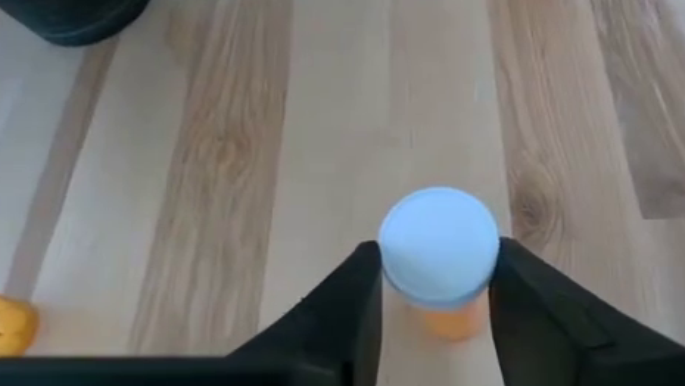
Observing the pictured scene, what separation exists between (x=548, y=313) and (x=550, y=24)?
0.164m

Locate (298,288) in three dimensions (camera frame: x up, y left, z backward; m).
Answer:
(-0.033, 0.015, -0.169)

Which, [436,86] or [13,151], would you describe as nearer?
[436,86]

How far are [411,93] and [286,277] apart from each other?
88 millimetres

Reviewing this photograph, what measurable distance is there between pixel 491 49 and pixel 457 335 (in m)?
0.118

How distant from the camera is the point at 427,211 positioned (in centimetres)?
10.3

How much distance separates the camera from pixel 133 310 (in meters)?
0.178

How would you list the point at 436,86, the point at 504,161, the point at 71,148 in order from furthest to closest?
the point at 71,148 > the point at 436,86 > the point at 504,161

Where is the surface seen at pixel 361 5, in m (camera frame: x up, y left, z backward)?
(0.088, -0.009, -0.220)

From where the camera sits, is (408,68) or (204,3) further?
(204,3)

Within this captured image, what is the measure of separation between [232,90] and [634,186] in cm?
16.5

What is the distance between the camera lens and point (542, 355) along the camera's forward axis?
2.83 inches

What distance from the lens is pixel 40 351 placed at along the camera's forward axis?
0.588 ft

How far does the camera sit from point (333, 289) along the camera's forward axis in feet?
0.263

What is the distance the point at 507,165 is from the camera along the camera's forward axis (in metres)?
0.171

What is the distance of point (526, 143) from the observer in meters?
0.173

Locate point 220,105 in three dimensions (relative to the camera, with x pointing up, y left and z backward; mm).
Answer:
(38, 52, -211)

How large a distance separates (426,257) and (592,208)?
0.299 ft

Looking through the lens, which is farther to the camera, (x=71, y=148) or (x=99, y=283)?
(x=71, y=148)

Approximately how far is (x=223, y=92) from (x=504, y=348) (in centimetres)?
16.7

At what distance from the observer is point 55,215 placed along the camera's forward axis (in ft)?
0.667

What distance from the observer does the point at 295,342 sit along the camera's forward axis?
6.3 cm

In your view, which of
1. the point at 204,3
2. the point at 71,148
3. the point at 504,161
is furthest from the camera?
the point at 204,3
